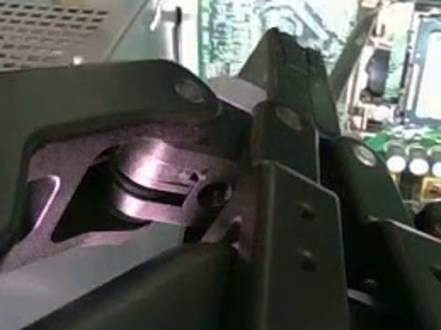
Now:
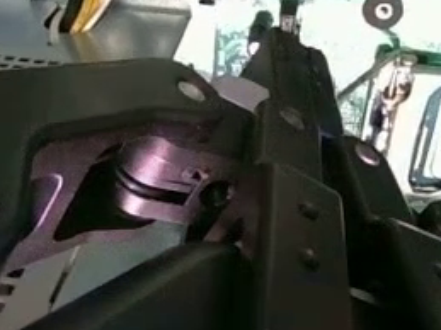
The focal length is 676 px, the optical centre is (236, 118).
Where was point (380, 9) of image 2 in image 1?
out of view
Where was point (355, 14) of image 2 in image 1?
out of view
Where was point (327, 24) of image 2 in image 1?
out of view
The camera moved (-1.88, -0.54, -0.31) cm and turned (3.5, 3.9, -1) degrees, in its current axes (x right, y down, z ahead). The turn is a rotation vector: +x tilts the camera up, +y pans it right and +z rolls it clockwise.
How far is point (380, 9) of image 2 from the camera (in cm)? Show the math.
Match in image 1: out of view, so can't triangulate
Estimated depth ≈ 19.8 cm
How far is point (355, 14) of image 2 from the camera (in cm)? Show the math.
Match in image 1: out of view, so can't triangulate
Estimated depth ≈ 20.1 cm
